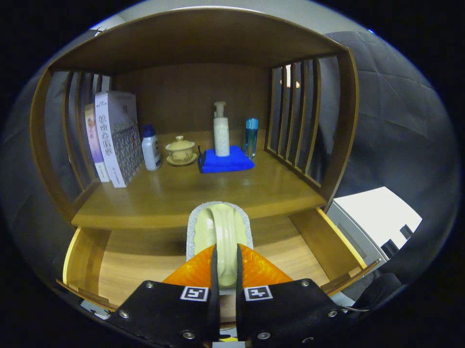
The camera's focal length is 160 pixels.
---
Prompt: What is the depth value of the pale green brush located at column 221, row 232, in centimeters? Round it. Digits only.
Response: 14

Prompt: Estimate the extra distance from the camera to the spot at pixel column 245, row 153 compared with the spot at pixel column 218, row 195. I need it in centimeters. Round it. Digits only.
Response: 19

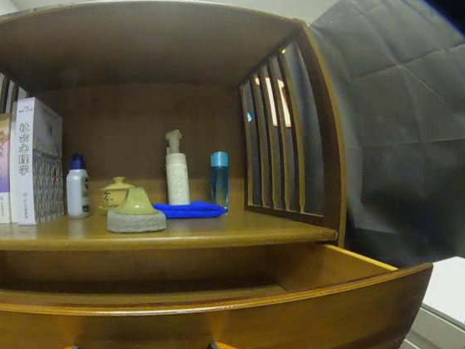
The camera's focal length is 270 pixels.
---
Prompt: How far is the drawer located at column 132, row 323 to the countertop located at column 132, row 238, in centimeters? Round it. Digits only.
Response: 16

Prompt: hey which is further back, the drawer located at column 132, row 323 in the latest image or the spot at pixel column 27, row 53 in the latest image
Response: spot at pixel column 27, row 53 in the latest image

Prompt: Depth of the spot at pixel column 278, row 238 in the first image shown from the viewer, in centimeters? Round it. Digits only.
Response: 32

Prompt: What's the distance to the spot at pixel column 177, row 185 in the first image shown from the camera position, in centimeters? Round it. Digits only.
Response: 32

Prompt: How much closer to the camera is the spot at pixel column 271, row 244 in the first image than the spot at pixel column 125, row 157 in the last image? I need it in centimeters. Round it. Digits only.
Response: 28

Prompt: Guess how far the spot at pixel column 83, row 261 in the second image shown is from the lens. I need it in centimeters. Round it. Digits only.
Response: 39

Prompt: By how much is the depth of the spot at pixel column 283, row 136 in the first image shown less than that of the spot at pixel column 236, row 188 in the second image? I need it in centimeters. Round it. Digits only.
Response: 22

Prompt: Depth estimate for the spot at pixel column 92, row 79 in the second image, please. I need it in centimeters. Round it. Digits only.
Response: 55

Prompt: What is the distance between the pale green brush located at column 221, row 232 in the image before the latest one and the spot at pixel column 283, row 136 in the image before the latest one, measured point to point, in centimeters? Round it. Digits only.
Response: 39

